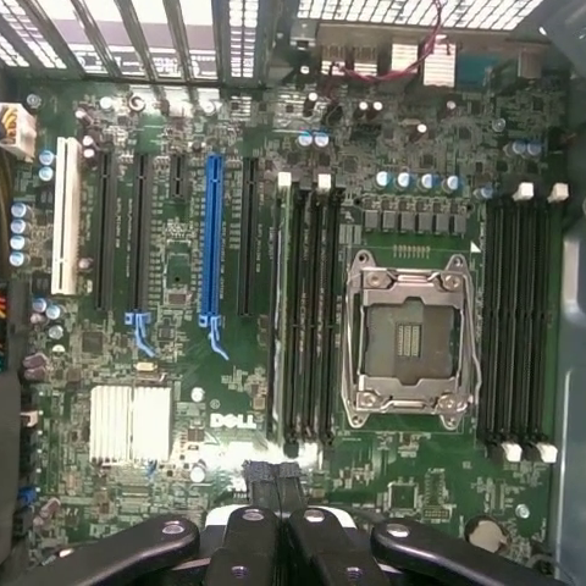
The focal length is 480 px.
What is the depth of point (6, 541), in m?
0.245
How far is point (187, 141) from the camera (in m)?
0.278
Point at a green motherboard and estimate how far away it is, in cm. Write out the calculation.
Location: (210, 332)
Endpoints: (37, 308), (556, 317)
Size in pixels = √((556 - 37)² + (317 - 308)²) = 519 px
Real size ≈ 30.2 cm
Depth = focal length · real size / size in pixels = 480 · 30.2 / 519 = 27.9 cm
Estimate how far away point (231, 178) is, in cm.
27.9
